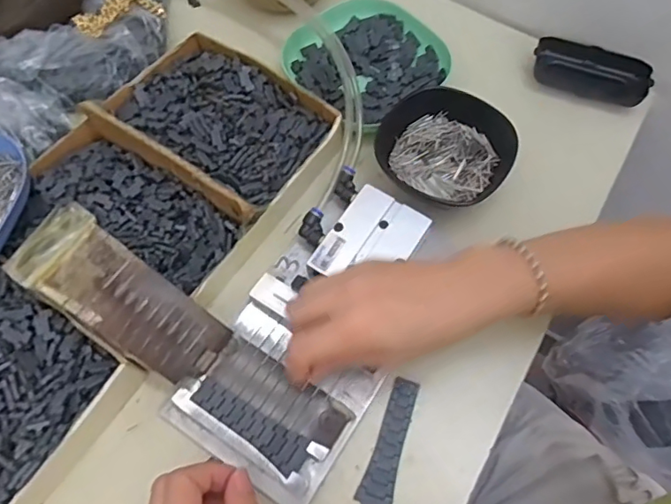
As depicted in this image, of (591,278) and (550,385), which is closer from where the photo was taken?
(591,278)

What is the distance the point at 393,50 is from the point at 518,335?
291 millimetres

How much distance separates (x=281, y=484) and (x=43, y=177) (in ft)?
0.925

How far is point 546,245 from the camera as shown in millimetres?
363

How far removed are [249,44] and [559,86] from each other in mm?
310

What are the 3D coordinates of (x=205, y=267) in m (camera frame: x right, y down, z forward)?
(-0.093, 0.010, 0.405)

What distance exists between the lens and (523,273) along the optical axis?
0.320 metres

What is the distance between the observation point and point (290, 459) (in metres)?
0.361

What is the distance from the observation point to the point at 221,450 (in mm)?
370

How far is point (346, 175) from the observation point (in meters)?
0.431

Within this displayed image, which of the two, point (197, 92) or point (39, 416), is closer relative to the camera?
point (39, 416)

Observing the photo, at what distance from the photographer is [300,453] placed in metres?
0.362

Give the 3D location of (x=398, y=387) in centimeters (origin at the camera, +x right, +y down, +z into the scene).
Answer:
(4.6, 9.6, 39.3)

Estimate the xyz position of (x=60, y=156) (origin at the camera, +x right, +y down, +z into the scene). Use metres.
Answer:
(-0.212, -0.076, 0.433)

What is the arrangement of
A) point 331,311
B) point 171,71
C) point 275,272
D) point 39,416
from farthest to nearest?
point 171,71 → point 275,272 → point 39,416 → point 331,311

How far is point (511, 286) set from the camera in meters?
0.319

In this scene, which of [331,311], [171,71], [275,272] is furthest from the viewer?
[171,71]

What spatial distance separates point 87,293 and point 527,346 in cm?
30.8

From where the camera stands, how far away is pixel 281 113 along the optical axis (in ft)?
1.514

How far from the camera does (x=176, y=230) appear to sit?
0.417m

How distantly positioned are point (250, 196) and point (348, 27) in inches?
8.55

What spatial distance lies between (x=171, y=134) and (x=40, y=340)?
17.6cm

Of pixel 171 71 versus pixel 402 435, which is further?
pixel 171 71
